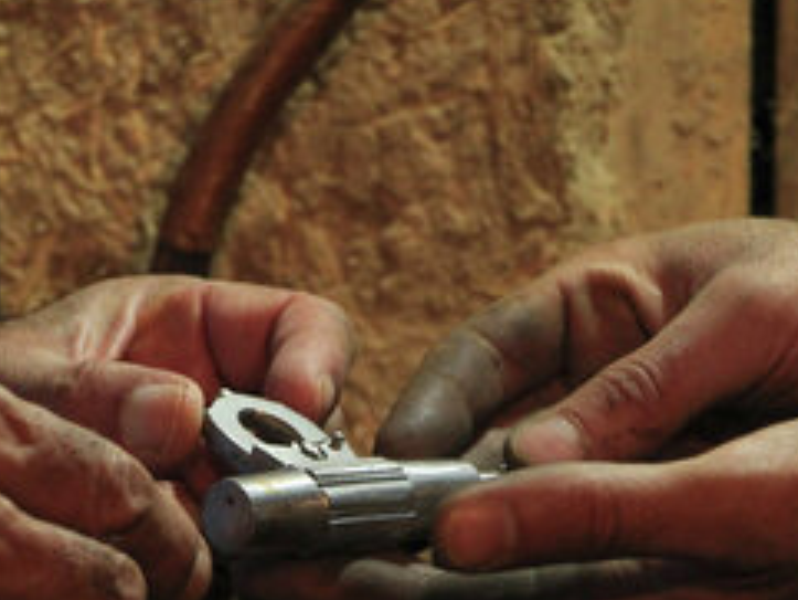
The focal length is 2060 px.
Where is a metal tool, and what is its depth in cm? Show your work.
Location: (316, 485)
Opposite edges: (216, 455), (495, 475)
Size in the image = √((495 - 216)² + (475 - 455)²) = 280 px
True size ≈ 7.5 cm
Depth = focal length × true size / size in the image = 2060 × 7.5 / 280 = 55.2 cm
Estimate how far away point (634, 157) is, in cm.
71.9
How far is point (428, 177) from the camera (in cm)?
71.5
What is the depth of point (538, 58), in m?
0.708
